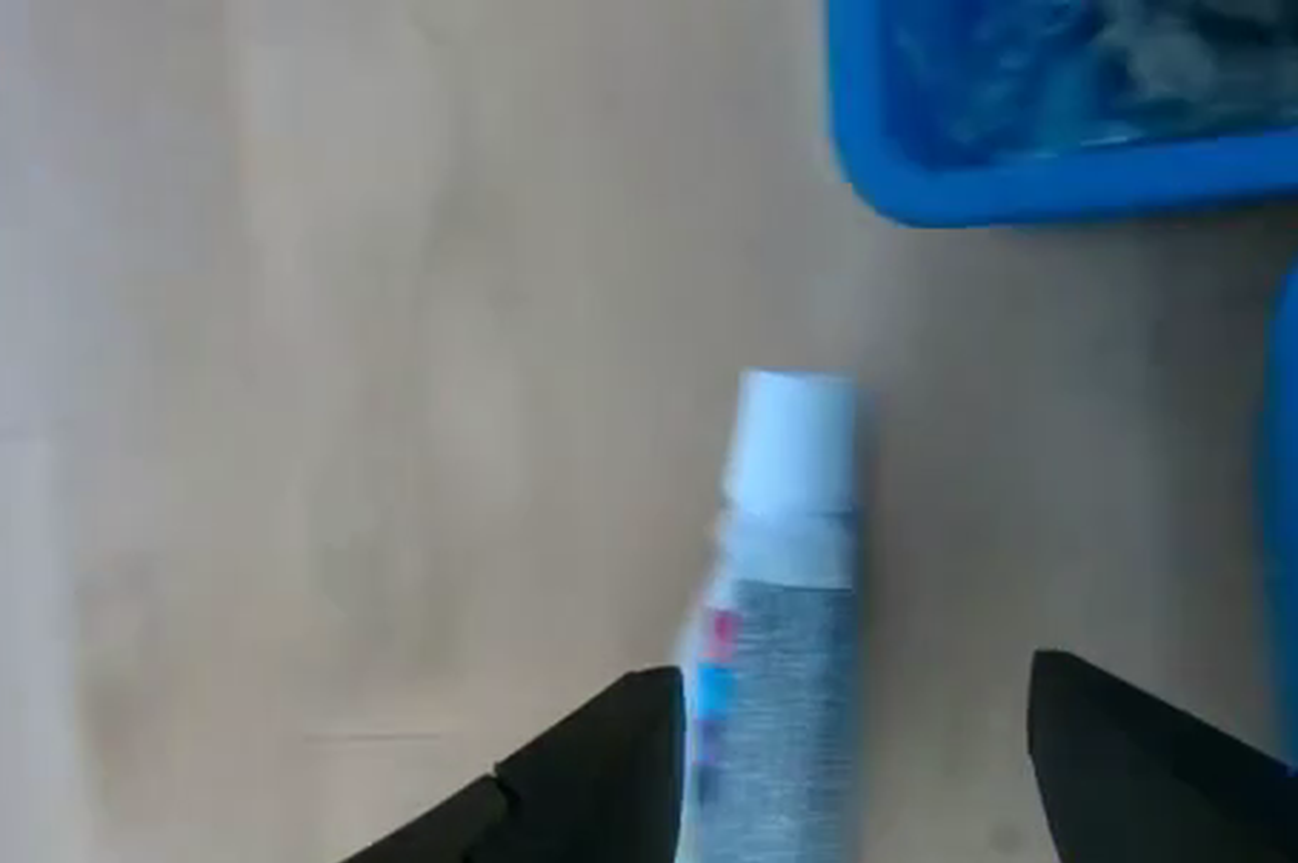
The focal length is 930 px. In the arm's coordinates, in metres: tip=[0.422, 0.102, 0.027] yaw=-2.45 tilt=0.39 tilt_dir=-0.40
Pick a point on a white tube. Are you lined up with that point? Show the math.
White tube: at (767, 687)
Where the gripper would land: (872, 651)
Error right in the image: about -0.015 m
Error up in the image: about -0.004 m
Image right, in the arm's axes = (cos(yaw), sin(yaw)) = (cos(-2.45), sin(-2.45)) = (-0.770, -0.638)
Image up, in the arm's axes = (-sin(yaw), cos(yaw)) = (0.638, -0.770)
Move = error right * image right + error up * image up = -0.015 * (-0.770, -0.638) + (-0.004) * (0.638, -0.770) = (0.009, 0.013) m
Target = tip + move = (0.422, 0.102) + (0.009, 0.013) = (0.431, 0.115) m
Length of the move = sqrt(0.009^2 + 0.013^2) = 0.016 m
Lined up (within 0.02 m)? 0.016 < 0.02, so yes
